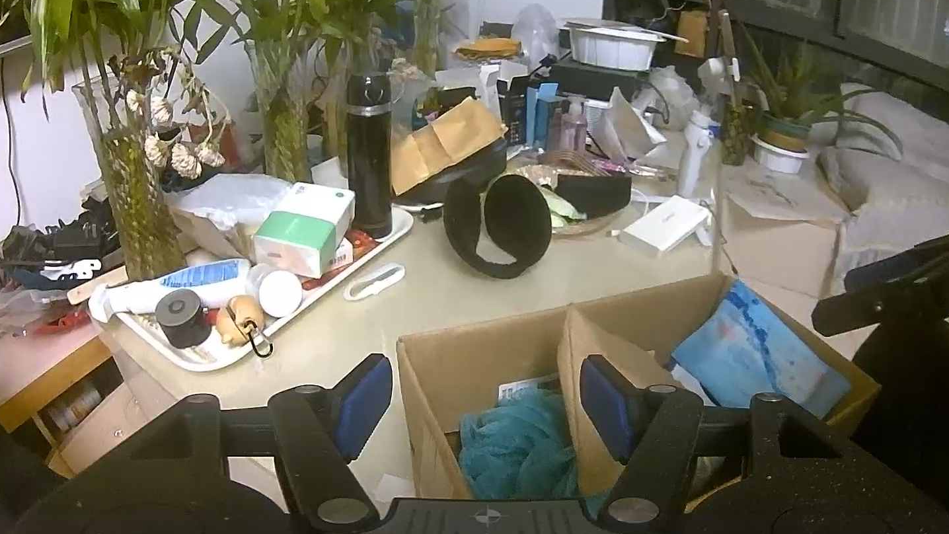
The span of the tall black flask from edge to edge is 61 mm.
